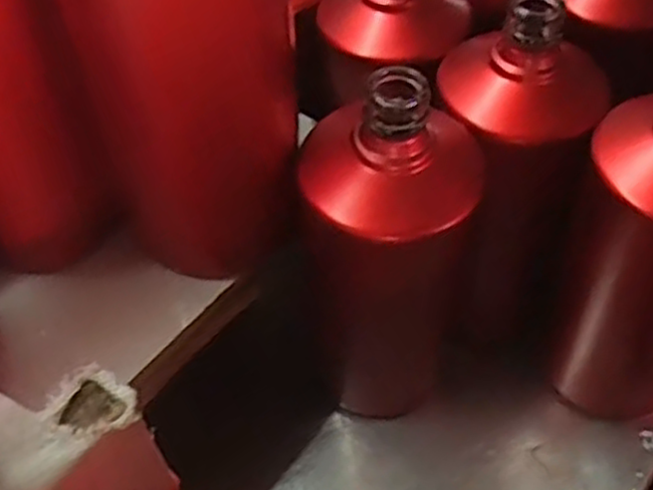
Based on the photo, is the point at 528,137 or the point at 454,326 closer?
the point at 528,137

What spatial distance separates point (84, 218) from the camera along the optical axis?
34.0 cm

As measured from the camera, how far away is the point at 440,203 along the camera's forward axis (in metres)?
0.316

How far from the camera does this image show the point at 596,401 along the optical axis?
41.8 centimetres

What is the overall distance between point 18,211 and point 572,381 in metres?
0.294

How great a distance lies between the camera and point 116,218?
33.9 centimetres

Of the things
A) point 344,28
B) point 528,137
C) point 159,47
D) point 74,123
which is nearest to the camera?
point 159,47

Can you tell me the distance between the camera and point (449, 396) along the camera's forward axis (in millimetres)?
479

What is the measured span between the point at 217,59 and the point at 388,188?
8.4 centimetres

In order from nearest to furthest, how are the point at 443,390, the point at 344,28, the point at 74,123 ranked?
the point at 74,123
the point at 344,28
the point at 443,390

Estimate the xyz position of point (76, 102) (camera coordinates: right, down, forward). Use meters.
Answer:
(-0.092, -0.053, 0.288)

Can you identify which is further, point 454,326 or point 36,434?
point 454,326

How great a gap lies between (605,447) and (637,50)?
0.691 feet

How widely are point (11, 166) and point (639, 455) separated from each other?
343 mm

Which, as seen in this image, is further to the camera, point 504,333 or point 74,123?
point 504,333

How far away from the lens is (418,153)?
0.309 m

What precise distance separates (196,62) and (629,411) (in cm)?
30.6

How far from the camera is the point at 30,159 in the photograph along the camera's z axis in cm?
31.8

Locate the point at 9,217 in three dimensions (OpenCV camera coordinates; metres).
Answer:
(-0.135, -0.012, 0.335)

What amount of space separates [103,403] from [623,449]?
0.280 metres

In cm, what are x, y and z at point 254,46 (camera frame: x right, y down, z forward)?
(-2.7, -7.5, 29.0)

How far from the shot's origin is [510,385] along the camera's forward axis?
1.528 feet

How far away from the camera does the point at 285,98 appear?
12.56 inches
